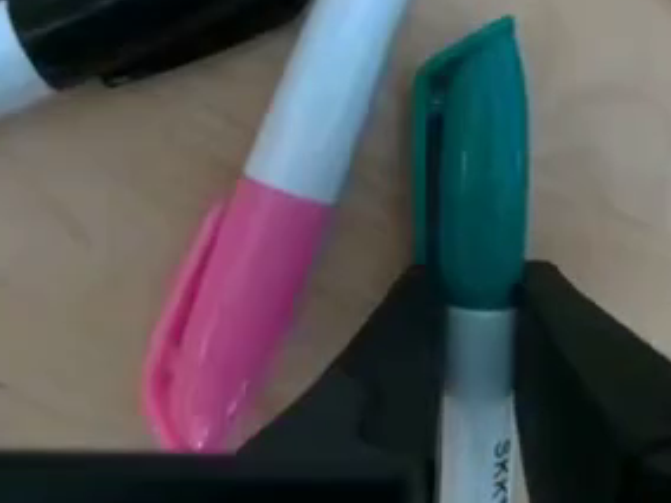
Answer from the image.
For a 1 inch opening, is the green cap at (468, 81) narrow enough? yes
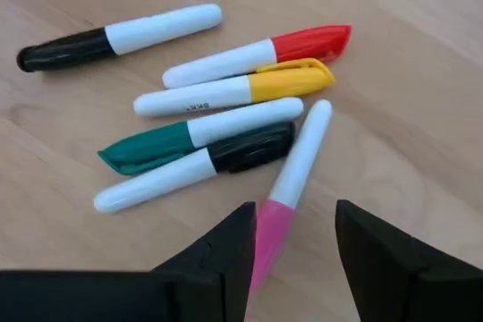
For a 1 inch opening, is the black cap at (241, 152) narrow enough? yes
